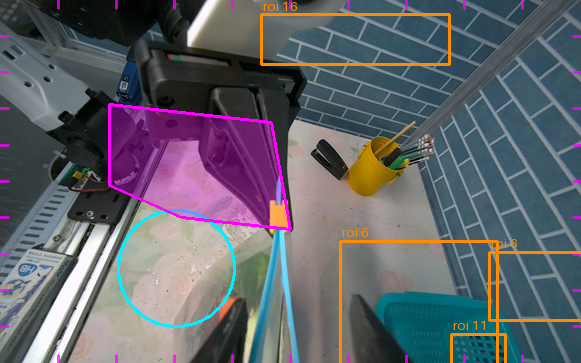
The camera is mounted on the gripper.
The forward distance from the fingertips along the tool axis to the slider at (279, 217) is two centimetres.
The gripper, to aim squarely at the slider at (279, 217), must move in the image up.
